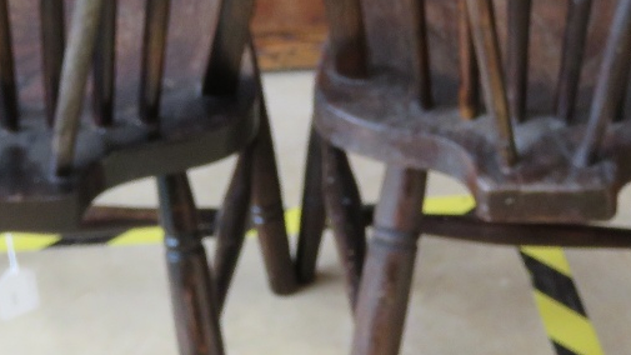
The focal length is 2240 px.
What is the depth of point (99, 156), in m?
1.76
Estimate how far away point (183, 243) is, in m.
1.86
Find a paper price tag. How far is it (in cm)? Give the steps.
Position in the image: (15, 288)
Endpoints: (10, 235), (16, 316)
Size in the image = √((16 − 10)² + (316 − 235)²) = 81 px
True size ≈ 7.6 cm
Depth = focal length × true size / size in the image = 2240 × 7.6 / 81 = 210.2 cm
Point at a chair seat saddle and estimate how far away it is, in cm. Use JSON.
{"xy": [541, 134], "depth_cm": 175.2}
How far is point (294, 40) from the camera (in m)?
2.79
